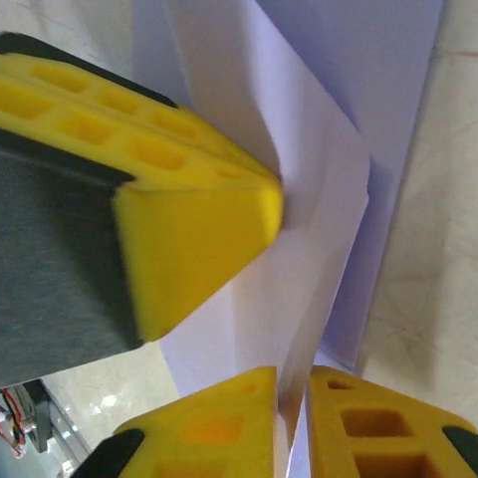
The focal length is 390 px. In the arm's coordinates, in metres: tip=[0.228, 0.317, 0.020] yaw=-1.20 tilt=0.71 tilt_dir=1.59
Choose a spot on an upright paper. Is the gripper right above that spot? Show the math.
Upright paper: at (319, 149)
Where the gripper would land: (291, 387)
Error right in the picture ≈ 0.003 m
Error up in the picture ≈ 0.056 m
Picture right, in the arm's axes = (cos(yaw), sin(yaw)) = (cos(-1.20), sin(-1.20)) = (0.362, -0.932)
Picture up, in the arm's axes = (-sin(yaw), cos(yaw)) = (0.932, 0.362)
Move = error right × picture right + error up × picture up = 0.003 × (0.362, -0.932) + 0.056 × (0.932, 0.362) = (0.053, 0.017) m
Goal = tip + move = (0.228, 0.317) + (0.053, 0.017) = (0.281, 0.334) m
Distance to move = √(0.053² + 0.017²) = 0.056 m
Lined up (within 0.02 m)? 0.056 ≥ 0.02, so no
